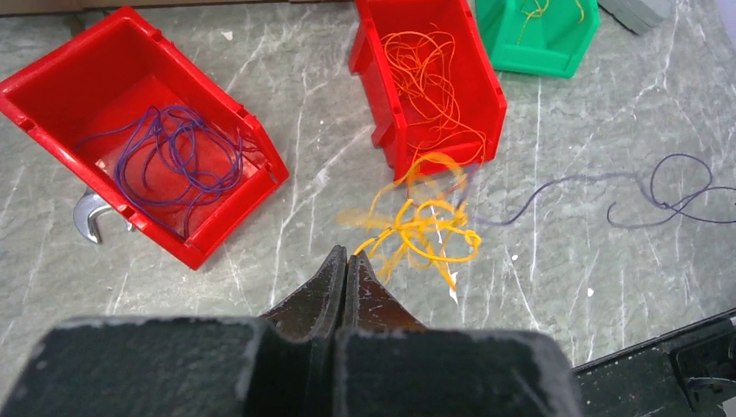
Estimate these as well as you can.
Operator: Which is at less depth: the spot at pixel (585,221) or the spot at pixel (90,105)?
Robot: The spot at pixel (90,105)
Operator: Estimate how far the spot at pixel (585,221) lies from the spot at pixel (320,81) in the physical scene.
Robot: 0.361 meters
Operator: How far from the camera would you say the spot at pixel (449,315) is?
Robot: 0.393 meters
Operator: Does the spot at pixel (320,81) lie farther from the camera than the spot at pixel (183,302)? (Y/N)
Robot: Y
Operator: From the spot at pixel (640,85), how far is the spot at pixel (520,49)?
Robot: 0.240 meters
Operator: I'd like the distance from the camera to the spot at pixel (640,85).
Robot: 0.535 meters
